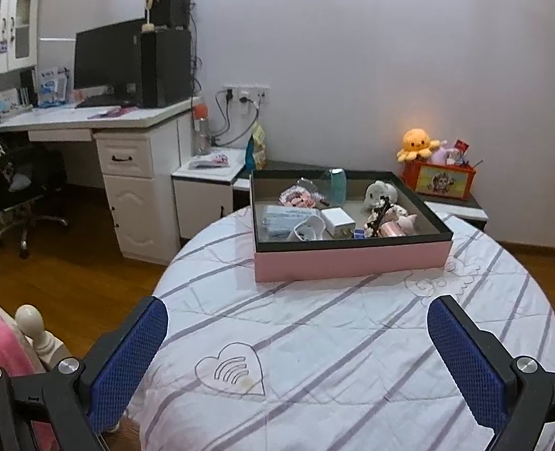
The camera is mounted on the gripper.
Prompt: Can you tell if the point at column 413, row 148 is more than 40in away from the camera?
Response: yes

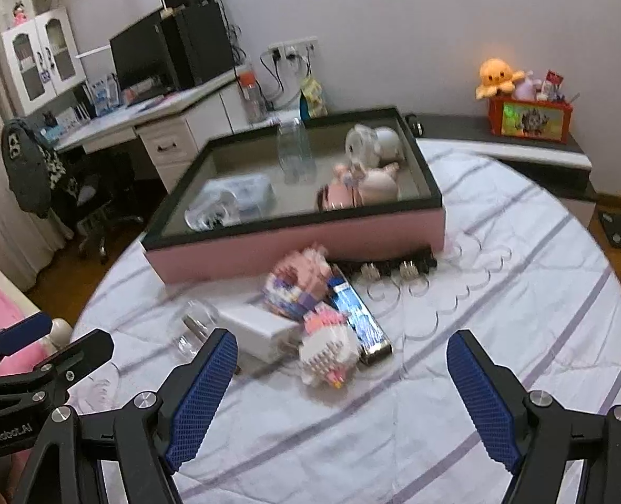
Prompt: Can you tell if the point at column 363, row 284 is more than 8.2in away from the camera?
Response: yes

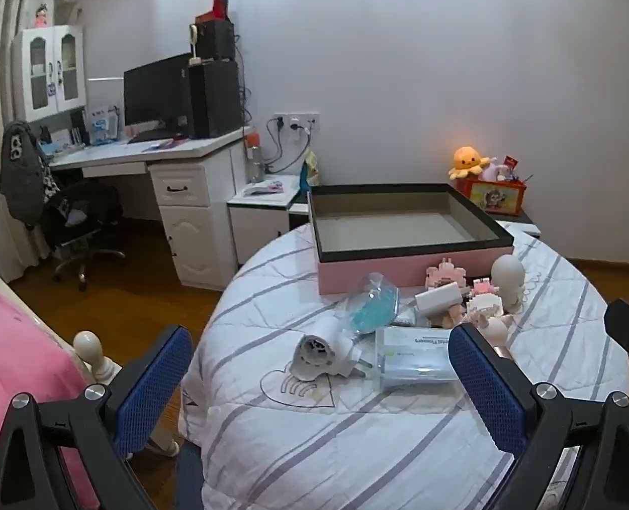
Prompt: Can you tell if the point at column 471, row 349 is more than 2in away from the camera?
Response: yes

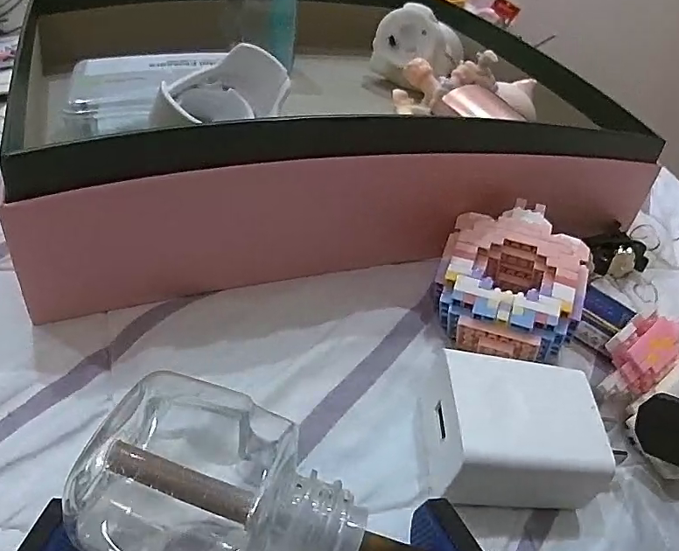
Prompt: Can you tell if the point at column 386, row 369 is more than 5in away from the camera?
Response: yes

